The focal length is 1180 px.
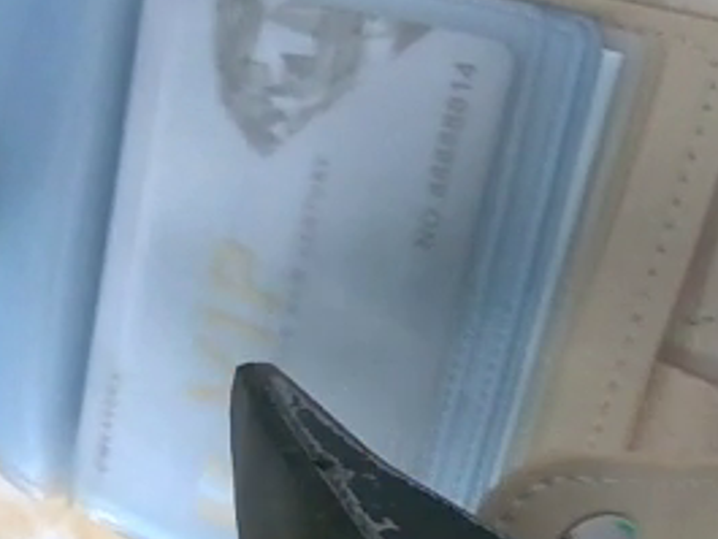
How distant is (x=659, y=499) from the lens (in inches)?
6.35

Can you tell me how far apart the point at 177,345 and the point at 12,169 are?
4.3cm

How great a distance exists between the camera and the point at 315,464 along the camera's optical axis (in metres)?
0.107

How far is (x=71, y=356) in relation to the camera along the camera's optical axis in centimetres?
19.4

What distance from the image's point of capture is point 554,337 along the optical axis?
16.1cm

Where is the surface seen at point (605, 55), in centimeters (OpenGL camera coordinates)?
(2.9, 2.6, -15.2)

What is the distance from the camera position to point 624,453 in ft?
0.531

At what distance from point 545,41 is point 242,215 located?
0.049 meters

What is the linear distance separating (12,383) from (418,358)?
76mm

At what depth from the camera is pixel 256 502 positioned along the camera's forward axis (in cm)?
13.0

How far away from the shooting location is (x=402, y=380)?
168 mm

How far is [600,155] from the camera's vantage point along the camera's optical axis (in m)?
0.154

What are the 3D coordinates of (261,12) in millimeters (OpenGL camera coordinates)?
(-14, 36, -166)

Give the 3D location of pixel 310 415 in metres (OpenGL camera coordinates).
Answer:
(-0.006, -0.015, -0.124)

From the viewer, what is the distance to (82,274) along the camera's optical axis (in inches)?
7.47

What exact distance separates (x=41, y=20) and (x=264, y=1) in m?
0.041

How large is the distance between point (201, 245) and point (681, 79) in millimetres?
70

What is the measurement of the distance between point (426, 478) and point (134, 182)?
0.062 m
